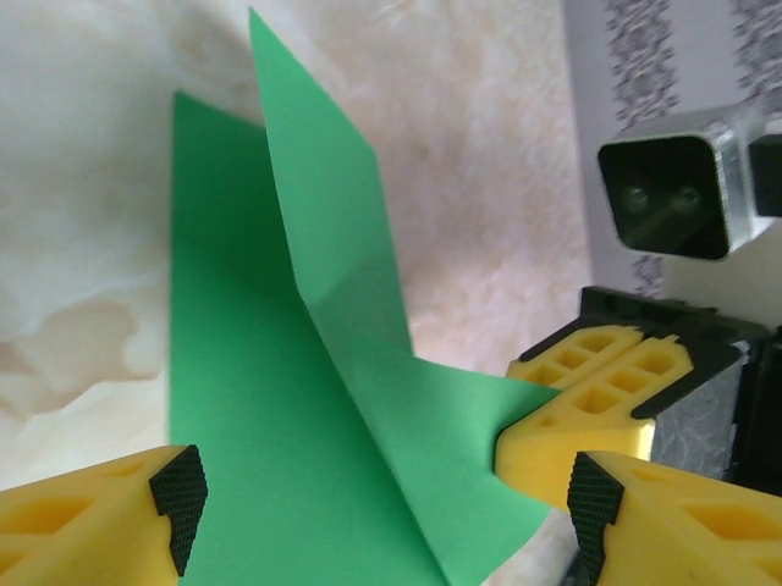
| the sheet at (269,403) distance along gripper axis | 7.6 cm |
| the sheet at (269,403) sideways correction | 4.4 cm left |
